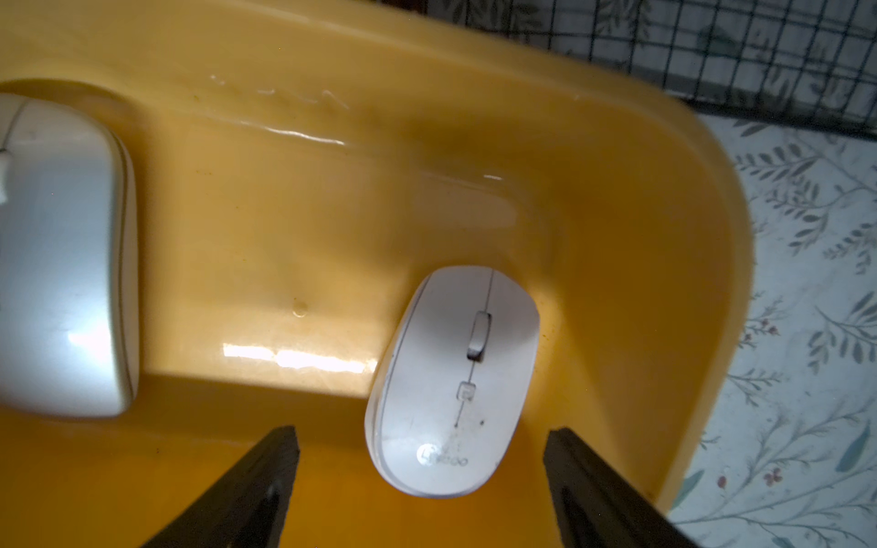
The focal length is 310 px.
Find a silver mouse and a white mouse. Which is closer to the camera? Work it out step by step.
Silver mouse: at (62, 260), depth ≈ 9.5 cm
White mouse: at (456, 379), depth ≈ 12.3 cm
Comparison: 9.5 < 12.3
Closer to the camera: silver mouse
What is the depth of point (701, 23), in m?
0.123
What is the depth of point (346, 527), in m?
0.126
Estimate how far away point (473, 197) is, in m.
0.127
